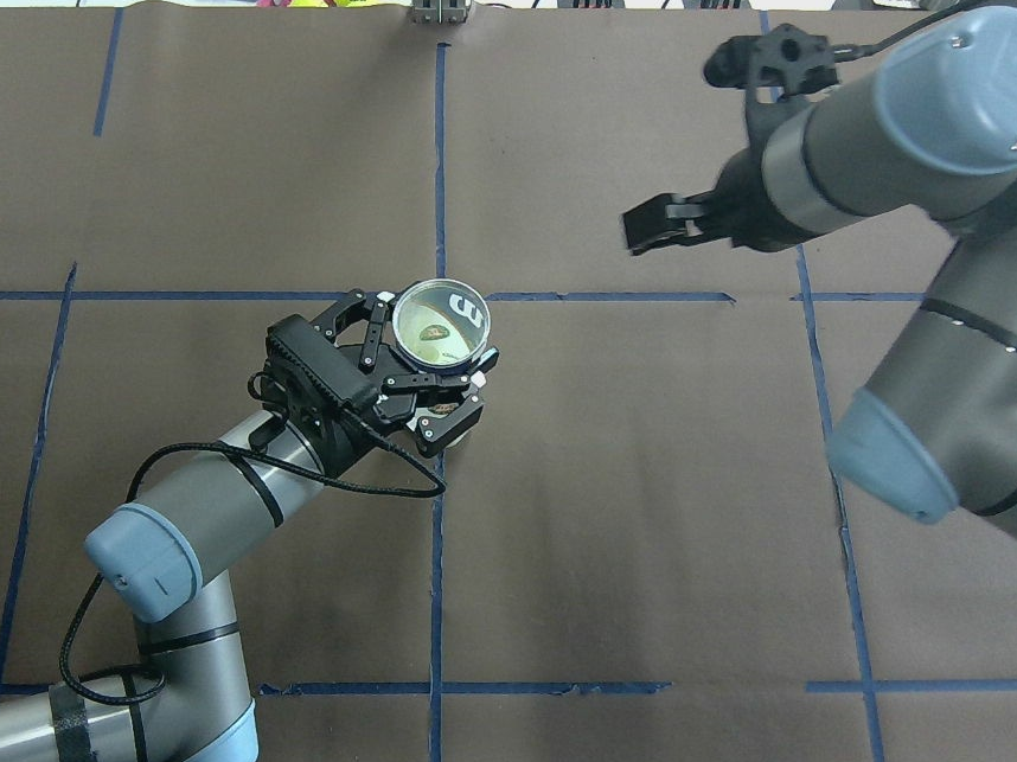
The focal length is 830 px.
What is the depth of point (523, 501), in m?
0.819
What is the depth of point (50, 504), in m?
0.814
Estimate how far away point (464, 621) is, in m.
0.776
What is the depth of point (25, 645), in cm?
76.4
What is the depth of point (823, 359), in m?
0.872
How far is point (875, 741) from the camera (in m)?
0.741
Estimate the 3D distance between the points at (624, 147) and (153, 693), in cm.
75.3
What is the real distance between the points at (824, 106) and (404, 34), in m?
0.674
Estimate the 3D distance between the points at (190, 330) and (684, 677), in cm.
60.5
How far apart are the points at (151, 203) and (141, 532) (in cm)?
53.0
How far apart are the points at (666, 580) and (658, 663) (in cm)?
7.7
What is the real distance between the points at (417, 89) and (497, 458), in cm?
46.6
